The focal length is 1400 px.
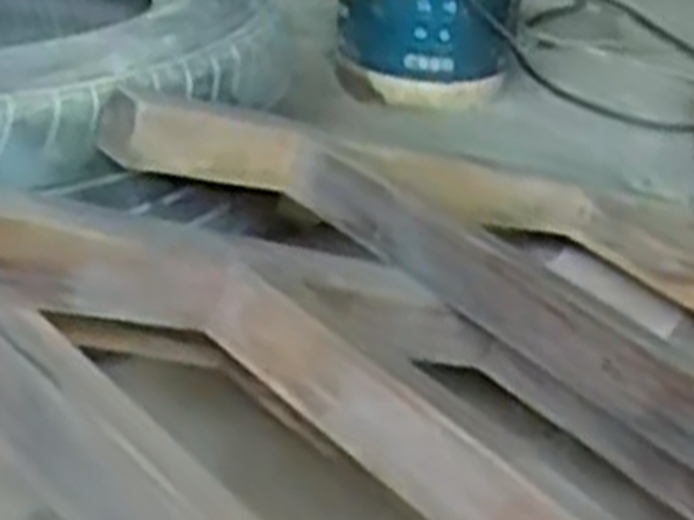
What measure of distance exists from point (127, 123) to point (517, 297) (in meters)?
0.271

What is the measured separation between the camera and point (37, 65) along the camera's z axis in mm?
882

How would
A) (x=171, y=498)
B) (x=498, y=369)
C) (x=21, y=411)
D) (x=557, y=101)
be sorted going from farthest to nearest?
1. (x=557, y=101)
2. (x=498, y=369)
3. (x=21, y=411)
4. (x=171, y=498)

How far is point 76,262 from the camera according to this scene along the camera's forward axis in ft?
2.130

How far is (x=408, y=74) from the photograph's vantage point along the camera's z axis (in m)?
1.480

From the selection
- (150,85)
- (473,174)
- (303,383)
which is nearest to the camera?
(303,383)

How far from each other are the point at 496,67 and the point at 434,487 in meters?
0.986

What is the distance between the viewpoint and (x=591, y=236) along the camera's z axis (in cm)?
111.1

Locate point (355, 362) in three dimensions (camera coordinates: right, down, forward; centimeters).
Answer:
(0.4, 4.4, 61.0)

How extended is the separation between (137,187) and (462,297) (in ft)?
0.780

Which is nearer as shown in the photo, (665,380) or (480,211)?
(665,380)

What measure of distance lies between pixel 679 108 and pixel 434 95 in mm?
447

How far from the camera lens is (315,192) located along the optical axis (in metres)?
0.889

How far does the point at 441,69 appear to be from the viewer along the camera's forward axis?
1.488 meters

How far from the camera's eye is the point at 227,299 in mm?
684

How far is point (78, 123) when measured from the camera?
0.884m

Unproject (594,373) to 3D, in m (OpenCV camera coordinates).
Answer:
(0.127, 0.058, 0.714)

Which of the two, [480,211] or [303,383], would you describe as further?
[480,211]

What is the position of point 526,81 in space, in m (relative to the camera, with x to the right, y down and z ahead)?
(0.201, -0.200, 1.561)

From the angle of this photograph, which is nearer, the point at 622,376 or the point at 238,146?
the point at 622,376

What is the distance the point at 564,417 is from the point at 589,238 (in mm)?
301

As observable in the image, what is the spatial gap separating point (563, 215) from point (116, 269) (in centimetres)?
54.1

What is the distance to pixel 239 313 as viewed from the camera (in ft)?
2.264
